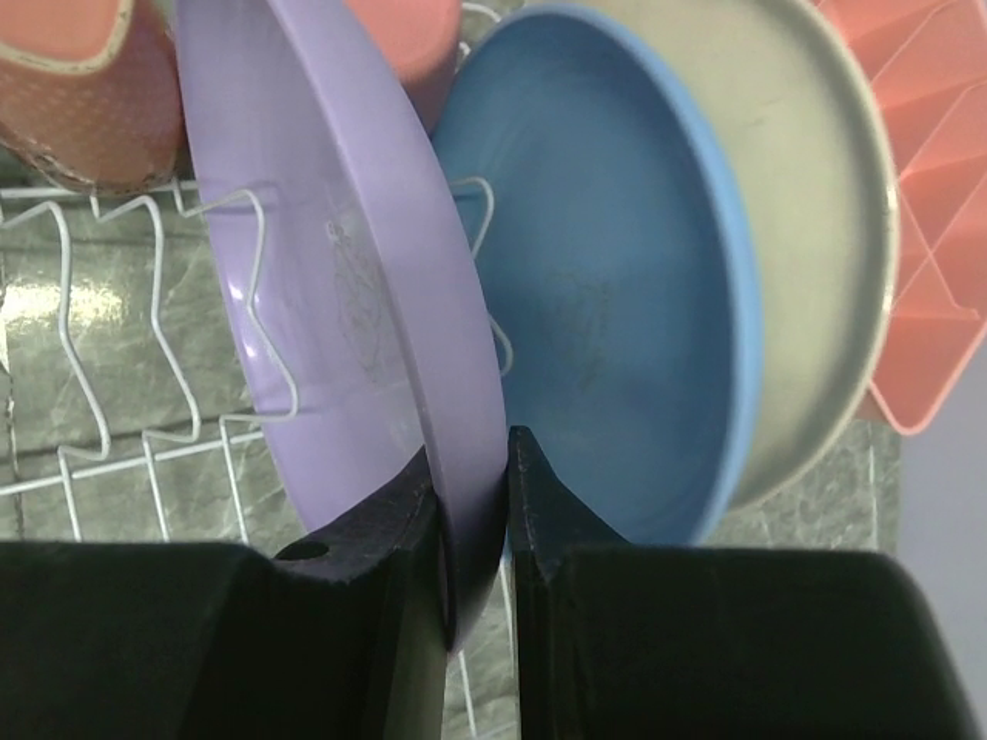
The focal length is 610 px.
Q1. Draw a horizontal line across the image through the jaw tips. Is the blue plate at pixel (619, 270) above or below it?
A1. Above.

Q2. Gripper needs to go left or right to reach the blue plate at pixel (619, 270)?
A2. Right.

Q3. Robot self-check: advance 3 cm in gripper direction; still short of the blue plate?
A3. Yes.

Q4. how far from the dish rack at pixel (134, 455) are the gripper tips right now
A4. Roughly 20.0 cm.

